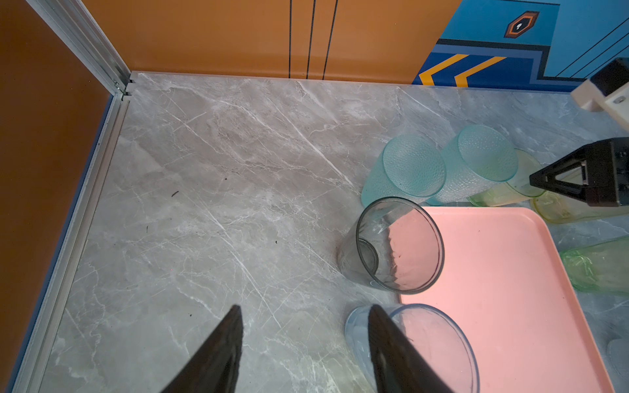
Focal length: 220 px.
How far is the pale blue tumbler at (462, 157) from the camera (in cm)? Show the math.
Real size ≈ 7.5 cm
Edges: (454, 138), (478, 192)
Size in pixels = √((478 − 454)² + (192 − 138)²) = 59 px
Distance from the camera = focal length × real size / size in pixels = 220 × 7.5 / 59 = 28.0 cm
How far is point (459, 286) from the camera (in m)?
0.326
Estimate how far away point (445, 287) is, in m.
0.323
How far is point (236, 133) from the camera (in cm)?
38.8
